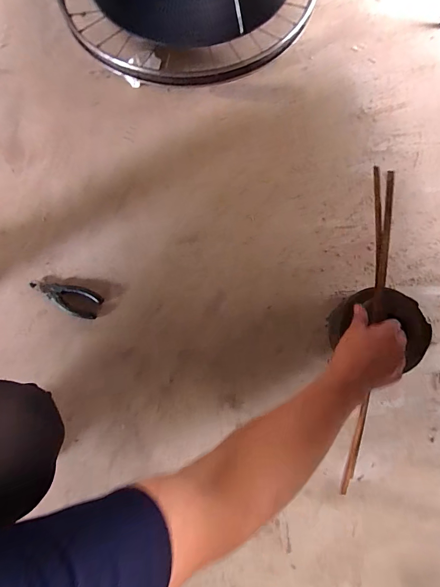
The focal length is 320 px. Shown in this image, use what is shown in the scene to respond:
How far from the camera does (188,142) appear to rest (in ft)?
2.399

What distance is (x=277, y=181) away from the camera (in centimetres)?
71.9

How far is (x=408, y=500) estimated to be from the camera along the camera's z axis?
1.835ft

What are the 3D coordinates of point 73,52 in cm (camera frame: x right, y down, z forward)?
(-36.2, -59.5, 78.3)

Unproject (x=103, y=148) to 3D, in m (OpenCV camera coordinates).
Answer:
(-0.268, -0.333, 0.726)

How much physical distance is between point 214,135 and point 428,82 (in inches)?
21.38

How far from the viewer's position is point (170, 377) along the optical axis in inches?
24.50

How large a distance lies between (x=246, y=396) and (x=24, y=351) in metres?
0.445

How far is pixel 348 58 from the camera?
784mm

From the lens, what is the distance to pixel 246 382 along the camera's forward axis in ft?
1.982

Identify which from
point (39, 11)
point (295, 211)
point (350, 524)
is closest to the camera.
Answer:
point (350, 524)

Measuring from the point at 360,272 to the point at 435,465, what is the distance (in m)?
0.379

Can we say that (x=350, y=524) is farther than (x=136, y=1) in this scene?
No

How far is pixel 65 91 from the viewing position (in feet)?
2.521

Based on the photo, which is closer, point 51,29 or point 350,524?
point 350,524

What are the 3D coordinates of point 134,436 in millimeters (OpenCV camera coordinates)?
(-156, 260, 578)

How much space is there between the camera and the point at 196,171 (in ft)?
2.360

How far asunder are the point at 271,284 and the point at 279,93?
18.81 inches

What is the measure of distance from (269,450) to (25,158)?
793 mm

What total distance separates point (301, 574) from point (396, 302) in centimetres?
49.6

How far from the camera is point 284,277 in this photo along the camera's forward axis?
0.657 metres

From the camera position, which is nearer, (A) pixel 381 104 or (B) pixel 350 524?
(B) pixel 350 524

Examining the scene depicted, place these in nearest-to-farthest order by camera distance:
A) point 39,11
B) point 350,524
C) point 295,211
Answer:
1. point 350,524
2. point 295,211
3. point 39,11
